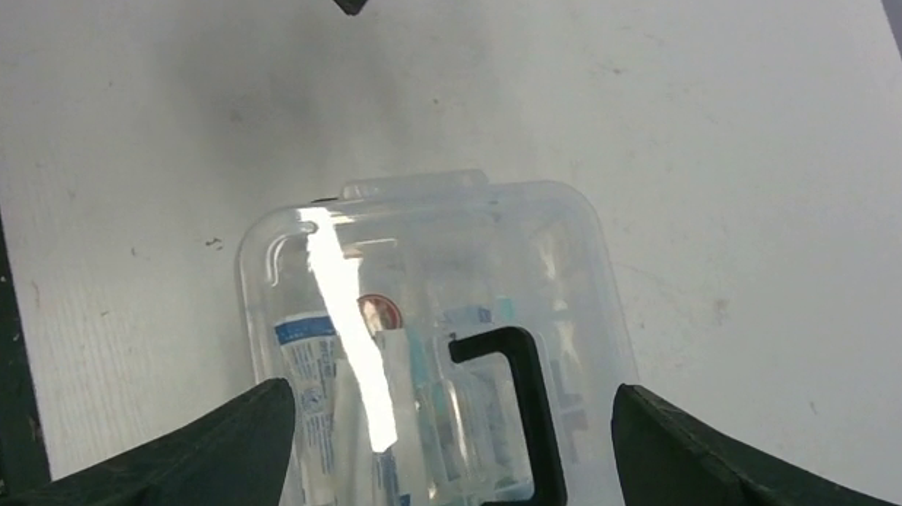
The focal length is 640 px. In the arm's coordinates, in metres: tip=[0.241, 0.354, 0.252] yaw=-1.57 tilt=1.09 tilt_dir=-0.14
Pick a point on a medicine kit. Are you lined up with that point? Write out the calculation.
Medicine kit: at (435, 321)
Where the gripper would land if lowered vertically: (382, 421)
Offset right in the picture ~ 0.023 m
Offset up in the picture ~ 0.045 m
Picture right, in the arm's axes = (cos(yaw), sin(yaw)) = (cos(-1.57), sin(-1.57)) = (0.001, -1.000)
Picture up, in the arm's axes = (-sin(yaw), cos(yaw)) = (1.000, 0.001)
Move = offset right * picture right + offset up * picture up = 0.023 * (0.001, -1.000) + 0.045 * (1.000, 0.001) = (0.045, -0.023) m
Target = tip + move = (0.241, 0.354) + (0.045, -0.023) = (0.286, 0.331) m
Distance to move = sqrt(0.045**2 + (-0.023)**2) = 0.051 m
Lined up (within 0.02 m)? 0.051 >= 0.02, so no
